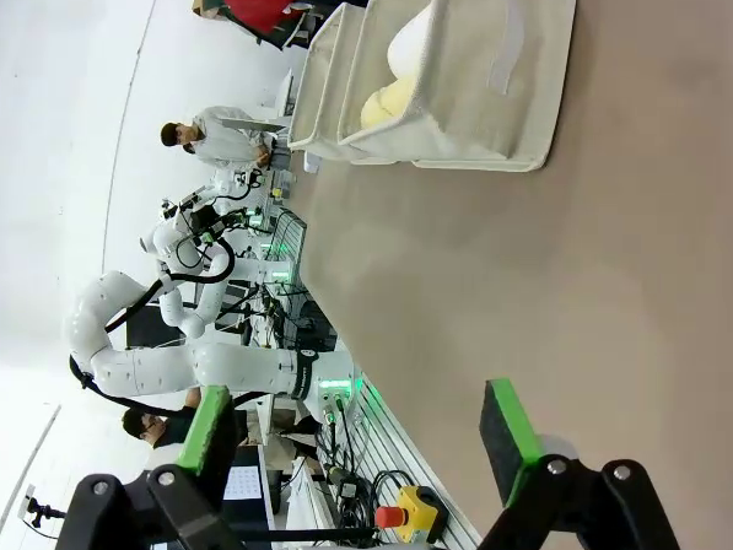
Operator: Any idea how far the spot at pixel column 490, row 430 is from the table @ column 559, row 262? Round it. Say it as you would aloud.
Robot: Twenty-four centimetres.
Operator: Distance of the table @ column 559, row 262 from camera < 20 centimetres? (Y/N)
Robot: N.
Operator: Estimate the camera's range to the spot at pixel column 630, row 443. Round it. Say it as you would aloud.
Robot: Twenty-three centimetres.
